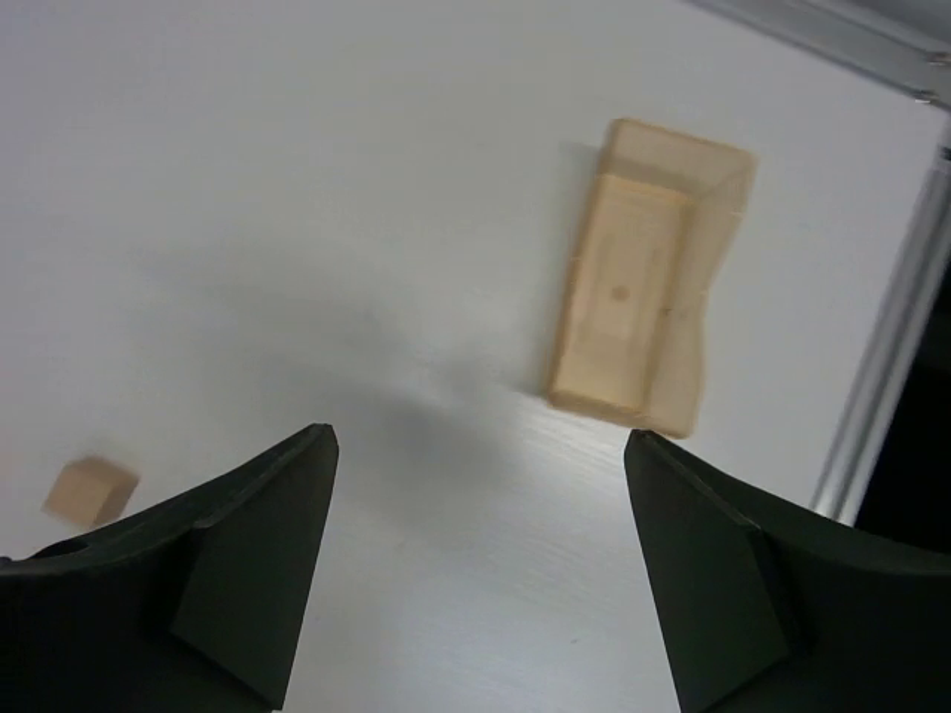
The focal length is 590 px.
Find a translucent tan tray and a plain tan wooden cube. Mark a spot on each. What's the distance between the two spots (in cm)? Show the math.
Translucent tan tray: pixel (669, 192), depth ~ 37.3 cm
Plain tan wooden cube: pixel (91, 493), depth ~ 33.5 cm
Gap in the image plane ~ 39.3 cm
Depth gap = 37.3 - 33.5 = 3.8 cm
Straight-line distance = sqrt(gap in the image plane**2 + depth gap**2) = sqrt(39.3**2 + 3.8**2) = 39.5 cm
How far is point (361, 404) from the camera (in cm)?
36.5
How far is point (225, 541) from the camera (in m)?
0.089
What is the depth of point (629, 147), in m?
0.368
